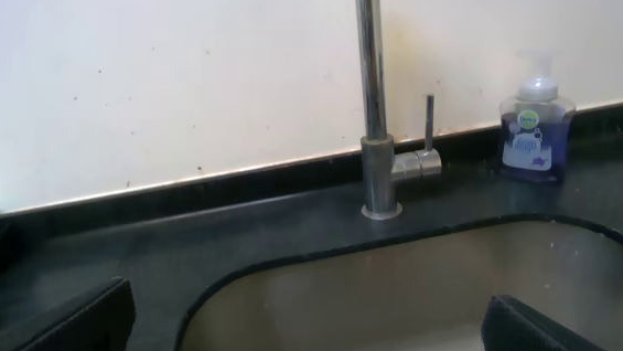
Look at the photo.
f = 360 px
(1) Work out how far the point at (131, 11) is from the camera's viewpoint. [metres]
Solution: About 0.383 metres
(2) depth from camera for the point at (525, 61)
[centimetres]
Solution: About 46.5 centimetres
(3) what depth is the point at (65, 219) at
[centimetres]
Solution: About 44.1 centimetres
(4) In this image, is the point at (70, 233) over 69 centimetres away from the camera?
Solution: No
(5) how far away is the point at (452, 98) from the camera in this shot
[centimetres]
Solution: About 47.0 centimetres
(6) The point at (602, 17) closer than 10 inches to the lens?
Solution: No
